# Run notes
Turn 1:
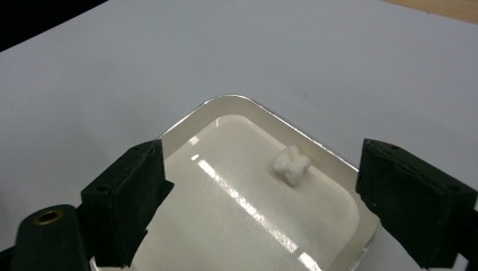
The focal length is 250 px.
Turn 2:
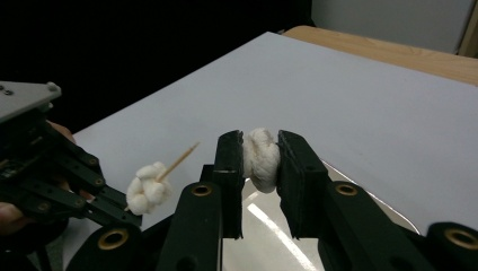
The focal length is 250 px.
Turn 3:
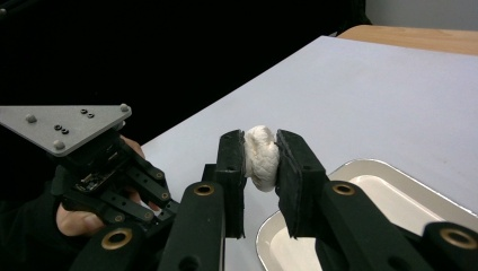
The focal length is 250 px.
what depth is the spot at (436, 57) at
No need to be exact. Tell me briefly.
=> Roughly 35 cm from the viewpoint.
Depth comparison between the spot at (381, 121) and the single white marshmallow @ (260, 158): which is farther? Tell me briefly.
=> The more distant is the spot at (381, 121).
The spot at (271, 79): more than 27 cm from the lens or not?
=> Yes.
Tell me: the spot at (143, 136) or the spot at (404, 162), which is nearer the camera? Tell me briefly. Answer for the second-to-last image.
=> That's the spot at (404, 162).
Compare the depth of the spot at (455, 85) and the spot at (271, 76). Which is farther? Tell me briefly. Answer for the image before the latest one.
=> The spot at (271, 76), it's more distant.
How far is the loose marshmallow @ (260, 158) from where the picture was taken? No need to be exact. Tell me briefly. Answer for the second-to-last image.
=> Close to 9 cm.
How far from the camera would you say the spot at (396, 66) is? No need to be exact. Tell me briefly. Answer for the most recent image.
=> It's 37 cm away.
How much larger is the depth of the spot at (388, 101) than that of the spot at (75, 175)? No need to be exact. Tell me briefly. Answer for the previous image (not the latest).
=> It's 10 cm deeper.
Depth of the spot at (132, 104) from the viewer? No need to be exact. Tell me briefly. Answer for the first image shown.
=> It's about 25 cm away.
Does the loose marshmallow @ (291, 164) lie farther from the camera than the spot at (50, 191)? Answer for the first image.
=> No.
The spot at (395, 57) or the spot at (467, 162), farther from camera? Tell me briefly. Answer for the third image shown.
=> The spot at (395, 57) is more distant.
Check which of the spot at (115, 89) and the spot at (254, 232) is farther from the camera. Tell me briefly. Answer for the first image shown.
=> I'd go with the spot at (115, 89).
